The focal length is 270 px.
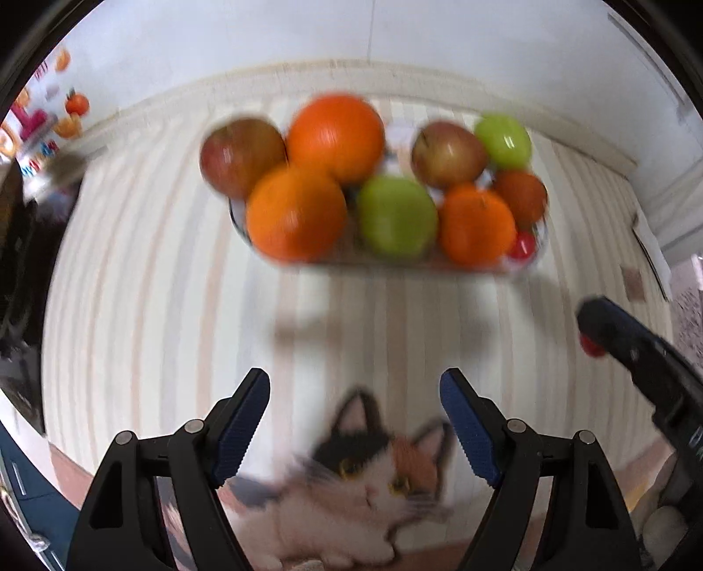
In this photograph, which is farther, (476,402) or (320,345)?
(320,345)

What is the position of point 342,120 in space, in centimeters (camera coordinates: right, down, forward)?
(-0.8, -12.8, 16.3)

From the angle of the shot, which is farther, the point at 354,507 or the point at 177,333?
the point at 177,333

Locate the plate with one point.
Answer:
(525, 266)

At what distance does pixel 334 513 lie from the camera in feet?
0.534

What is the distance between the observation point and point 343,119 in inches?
6.42

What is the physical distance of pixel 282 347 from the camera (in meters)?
0.198

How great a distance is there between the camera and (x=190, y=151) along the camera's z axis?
0.252 metres

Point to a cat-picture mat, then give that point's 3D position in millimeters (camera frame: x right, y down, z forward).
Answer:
(365, 488), at (9, 146, 170)

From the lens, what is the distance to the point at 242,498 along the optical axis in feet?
0.533

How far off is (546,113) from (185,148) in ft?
1.649

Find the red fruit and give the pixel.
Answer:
[591,347]

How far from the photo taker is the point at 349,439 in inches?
7.12

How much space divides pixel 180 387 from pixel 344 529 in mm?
181

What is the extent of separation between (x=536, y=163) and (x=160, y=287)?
46.3 centimetres

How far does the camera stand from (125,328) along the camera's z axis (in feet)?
0.642

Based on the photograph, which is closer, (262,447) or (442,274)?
(262,447)

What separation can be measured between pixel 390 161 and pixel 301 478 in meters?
0.290

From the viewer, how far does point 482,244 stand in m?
0.173

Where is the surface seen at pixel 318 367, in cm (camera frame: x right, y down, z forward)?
(-2.6, 5.1, 19.5)
